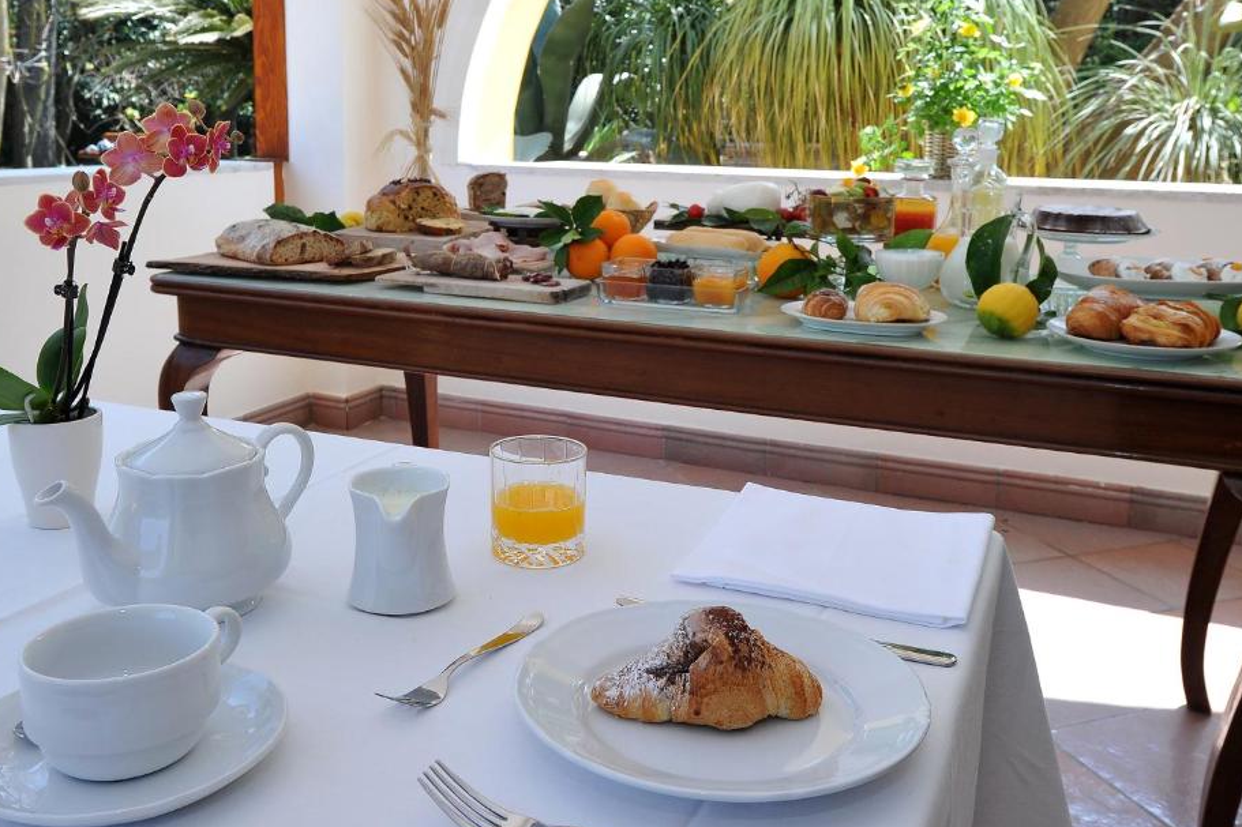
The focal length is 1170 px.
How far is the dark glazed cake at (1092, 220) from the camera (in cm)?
192.5
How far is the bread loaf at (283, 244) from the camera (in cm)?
203.9
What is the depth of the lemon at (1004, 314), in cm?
154.9
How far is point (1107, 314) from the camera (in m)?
1.480
